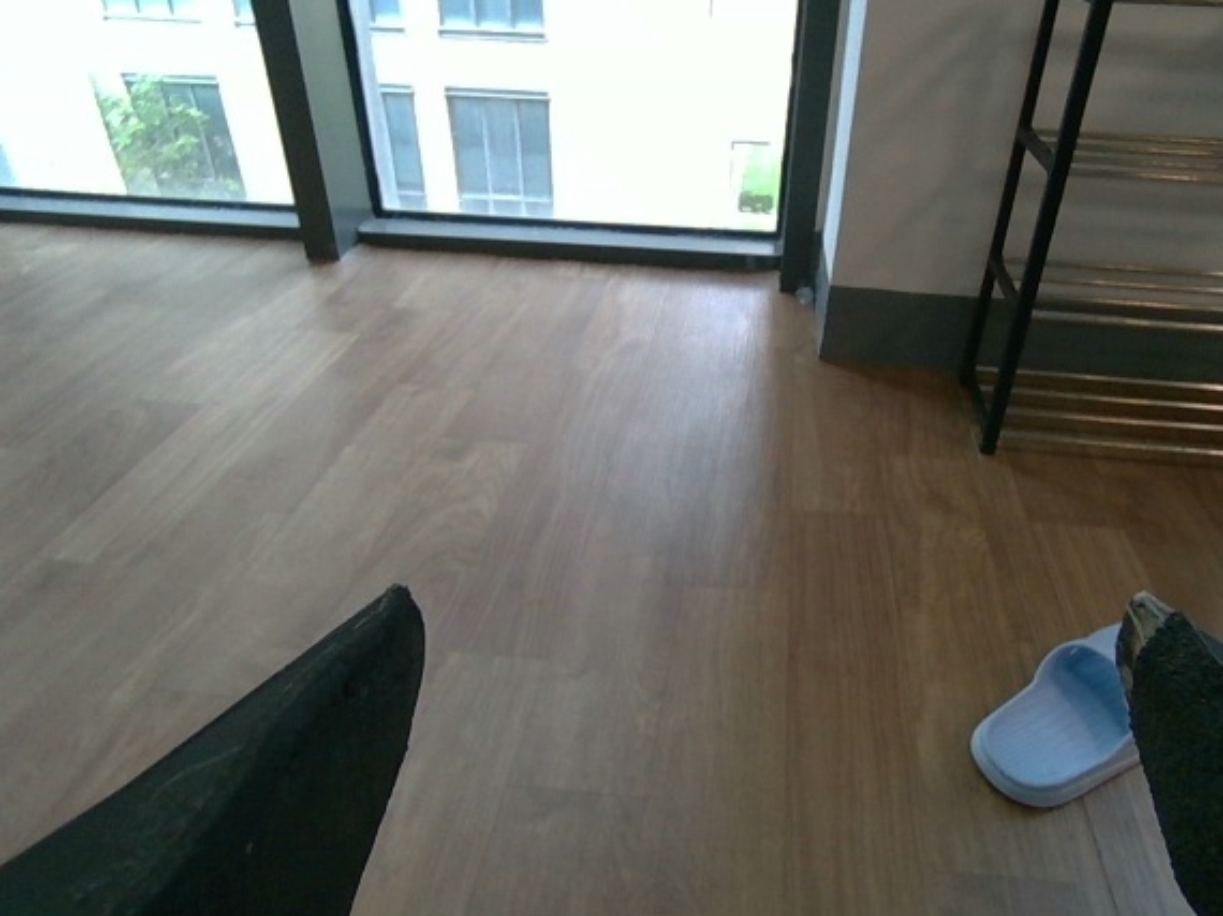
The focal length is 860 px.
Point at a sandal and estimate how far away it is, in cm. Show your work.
Pixel: (1056, 721)
Edge pixels: (1036, 675), (1098, 785)
Size in pixels = √((1098 − 1036)² + (785 − 675)²) = 126 px
Actual size ≈ 9.3 cm
Depth = focal length × actual size ÷ size in pixels = 860 × 9.3 ÷ 126 = 63.5 cm
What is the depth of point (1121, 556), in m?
0.890
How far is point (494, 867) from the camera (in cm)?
60.4
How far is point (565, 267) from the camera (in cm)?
158.0
